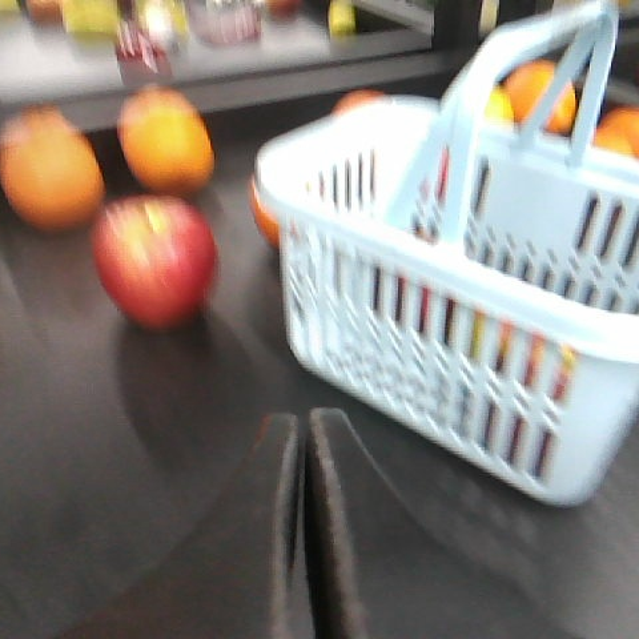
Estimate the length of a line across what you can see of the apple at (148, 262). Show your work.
True size ≈ 9.1 cm
Opposite edges: (99, 275), (216, 246)
Size in the image = √((216 − 99)² + (275 − 246)²) = 121 px
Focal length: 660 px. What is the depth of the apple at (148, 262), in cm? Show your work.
Depth = focal length × true size / size in the image = 660 × 9.1 / 121 = 49.6 cm
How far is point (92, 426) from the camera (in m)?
0.45
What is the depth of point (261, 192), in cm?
41.1
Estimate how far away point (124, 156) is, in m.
0.74
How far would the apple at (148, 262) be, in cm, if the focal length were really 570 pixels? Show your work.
Depth = focal length × true size / size in the image = 570 × 9.1 / 121 = 42.9 cm
